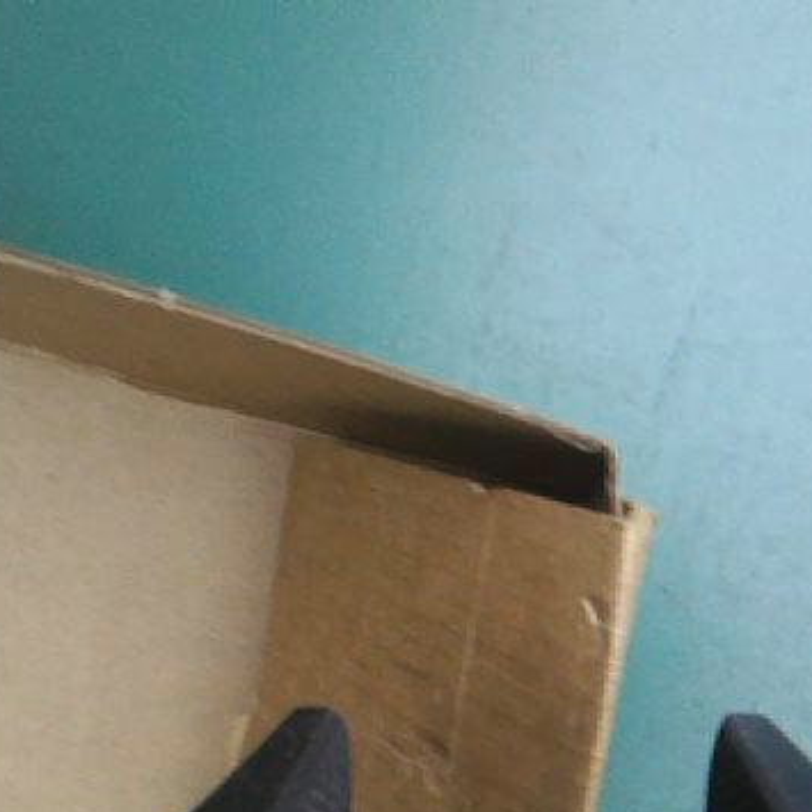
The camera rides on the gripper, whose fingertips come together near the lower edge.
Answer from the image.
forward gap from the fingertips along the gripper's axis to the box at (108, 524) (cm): 14.0
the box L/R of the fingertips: left
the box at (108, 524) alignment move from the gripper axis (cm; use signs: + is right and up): -9.6, -2.6
